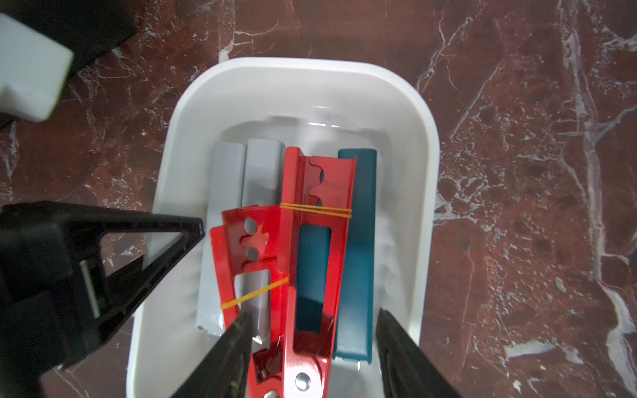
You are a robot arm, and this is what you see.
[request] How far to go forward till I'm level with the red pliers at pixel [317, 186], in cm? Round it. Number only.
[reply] 7
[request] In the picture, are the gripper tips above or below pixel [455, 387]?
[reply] above
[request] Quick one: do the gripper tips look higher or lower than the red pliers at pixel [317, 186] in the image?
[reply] lower
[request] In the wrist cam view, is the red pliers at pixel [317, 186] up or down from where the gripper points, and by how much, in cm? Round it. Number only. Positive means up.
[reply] 3
